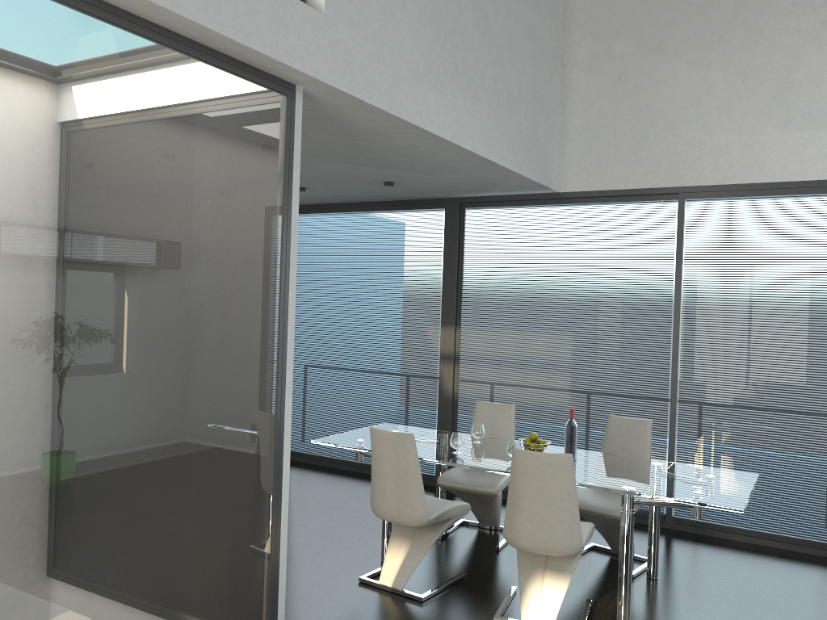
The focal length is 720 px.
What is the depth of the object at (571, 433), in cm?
463.2
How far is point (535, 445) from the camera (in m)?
4.558
